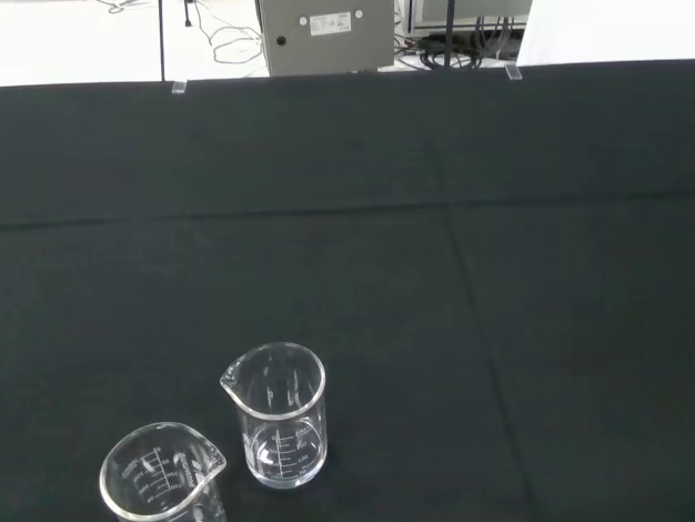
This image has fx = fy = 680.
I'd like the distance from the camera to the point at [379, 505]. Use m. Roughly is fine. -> 0.51
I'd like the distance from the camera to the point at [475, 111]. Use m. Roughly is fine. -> 0.94
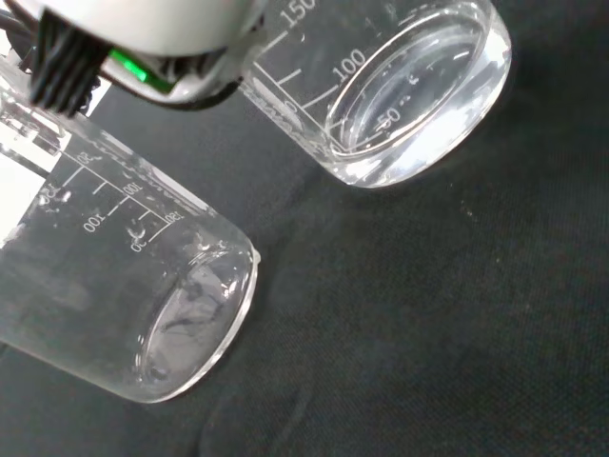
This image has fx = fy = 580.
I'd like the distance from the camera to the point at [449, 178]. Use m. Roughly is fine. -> 0.15
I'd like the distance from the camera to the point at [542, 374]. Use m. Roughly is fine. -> 0.10
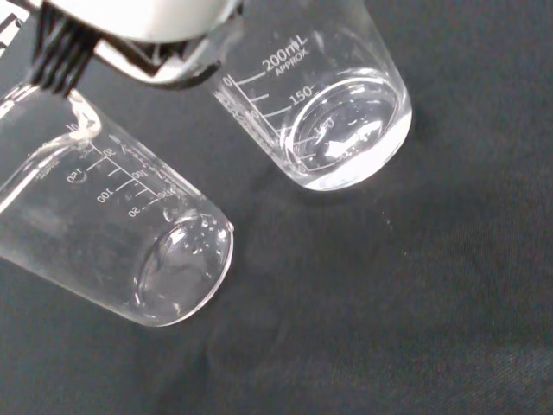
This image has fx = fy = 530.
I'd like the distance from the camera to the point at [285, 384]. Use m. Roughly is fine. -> 0.19
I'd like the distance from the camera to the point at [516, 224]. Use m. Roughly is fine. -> 0.18
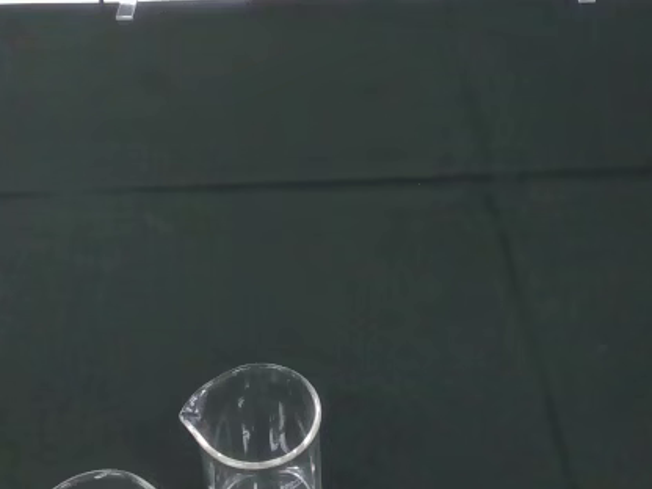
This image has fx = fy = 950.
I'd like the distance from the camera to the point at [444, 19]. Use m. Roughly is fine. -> 1.01
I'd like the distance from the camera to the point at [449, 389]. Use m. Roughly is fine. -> 0.64
